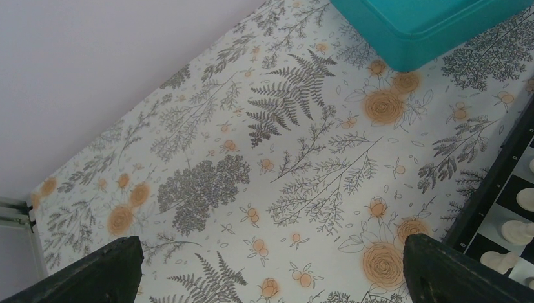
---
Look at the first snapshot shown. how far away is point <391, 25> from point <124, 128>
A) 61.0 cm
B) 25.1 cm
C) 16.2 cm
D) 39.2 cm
D) 39.2 cm
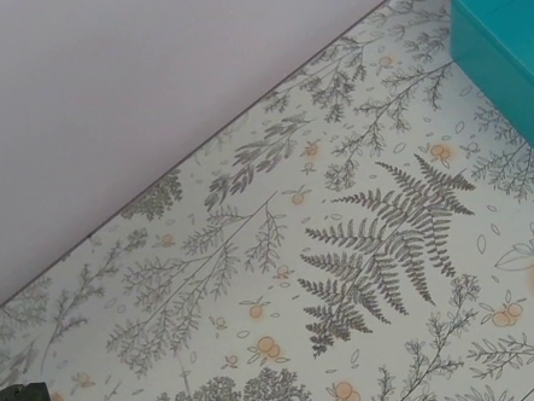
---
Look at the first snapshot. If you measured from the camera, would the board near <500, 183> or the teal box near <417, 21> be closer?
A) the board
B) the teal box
A) the board
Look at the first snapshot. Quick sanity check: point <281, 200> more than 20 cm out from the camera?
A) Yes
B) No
A) Yes
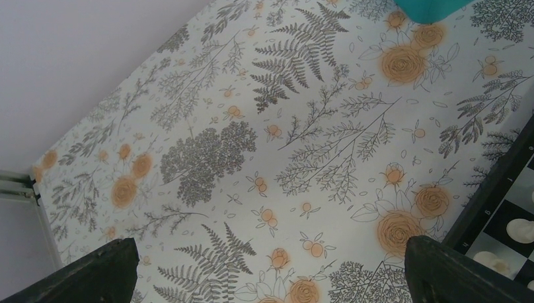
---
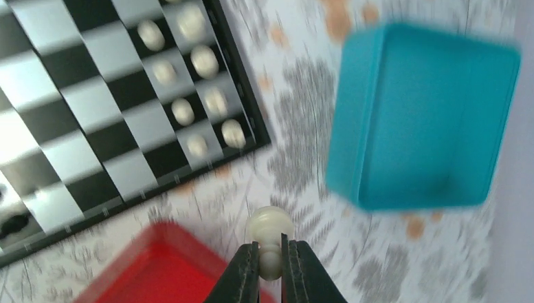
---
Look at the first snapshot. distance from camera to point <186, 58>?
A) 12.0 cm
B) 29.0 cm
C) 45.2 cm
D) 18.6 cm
C) 45.2 cm
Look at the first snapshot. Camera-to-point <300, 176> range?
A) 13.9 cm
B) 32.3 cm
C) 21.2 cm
B) 32.3 cm
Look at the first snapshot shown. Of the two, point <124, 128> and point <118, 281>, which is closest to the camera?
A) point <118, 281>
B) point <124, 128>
A) point <118, 281>
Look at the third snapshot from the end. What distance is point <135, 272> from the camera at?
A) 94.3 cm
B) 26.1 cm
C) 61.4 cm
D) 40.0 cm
D) 40.0 cm
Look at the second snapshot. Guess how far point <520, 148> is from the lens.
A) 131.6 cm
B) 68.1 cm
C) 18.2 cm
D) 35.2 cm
D) 35.2 cm
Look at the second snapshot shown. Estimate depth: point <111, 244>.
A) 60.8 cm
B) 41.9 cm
B) 41.9 cm
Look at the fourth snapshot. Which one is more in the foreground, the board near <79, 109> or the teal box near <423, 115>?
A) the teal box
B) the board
B) the board
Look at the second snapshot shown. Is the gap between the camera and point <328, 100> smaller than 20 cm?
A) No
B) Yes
A) No
